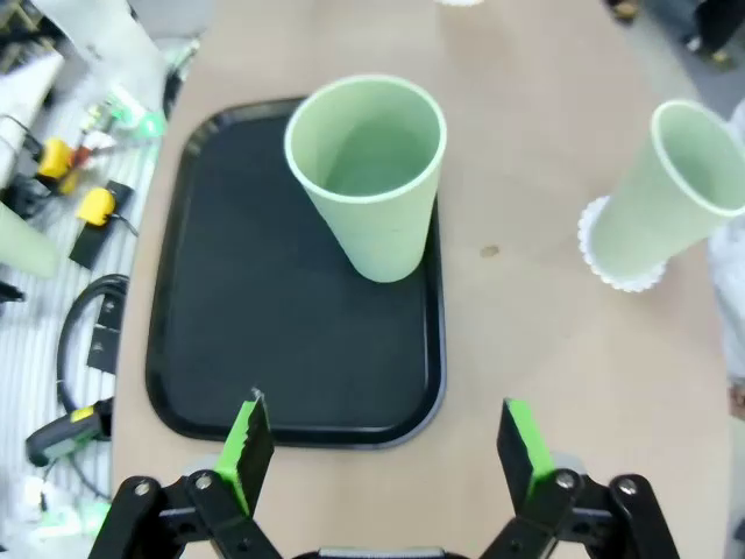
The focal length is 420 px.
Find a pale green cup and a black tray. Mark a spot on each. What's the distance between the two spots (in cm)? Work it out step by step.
Pale green cup: at (366, 136), depth ≈ 26.7 cm
Black tray: at (262, 305), depth ≈ 35.9 cm
Offset in the image plane ≈ 14.7 cm
Depth offset = 35.9 - 26.7 = 9.2 cm
Straight-line distance = √(offset in the image plane² + depth offset²) = √(14.7² + 9.2²) = 17.3 cm
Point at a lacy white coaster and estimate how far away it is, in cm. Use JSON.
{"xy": [643, 282], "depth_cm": 33.3}
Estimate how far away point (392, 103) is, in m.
0.233
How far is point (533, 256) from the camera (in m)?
0.351
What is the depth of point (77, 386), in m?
0.511
